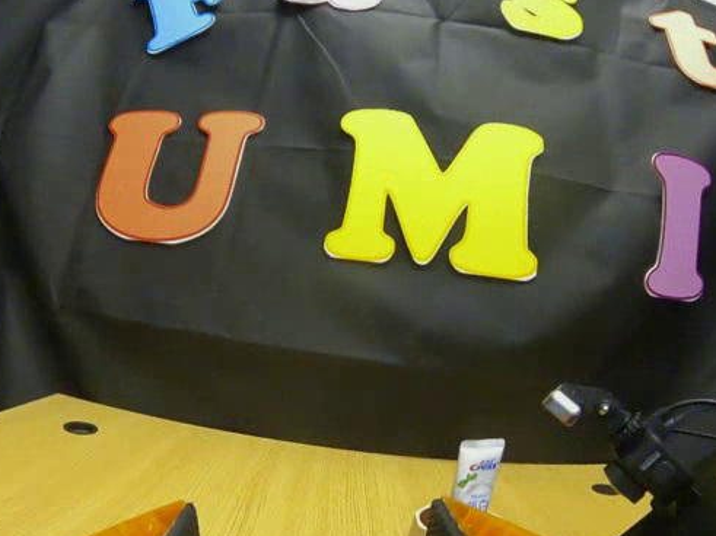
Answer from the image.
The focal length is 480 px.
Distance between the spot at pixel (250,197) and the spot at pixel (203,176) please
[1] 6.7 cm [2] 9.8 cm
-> 2
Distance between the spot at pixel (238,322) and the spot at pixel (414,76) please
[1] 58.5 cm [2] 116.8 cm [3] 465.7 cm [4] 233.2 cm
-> 1
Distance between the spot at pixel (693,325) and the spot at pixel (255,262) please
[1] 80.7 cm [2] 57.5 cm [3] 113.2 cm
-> 1
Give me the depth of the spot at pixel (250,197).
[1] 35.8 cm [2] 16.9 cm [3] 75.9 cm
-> 3
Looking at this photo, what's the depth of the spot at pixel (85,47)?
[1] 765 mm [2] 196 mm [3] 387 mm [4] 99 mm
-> 1
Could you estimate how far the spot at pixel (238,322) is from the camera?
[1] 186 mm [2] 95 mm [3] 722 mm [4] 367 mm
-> 3
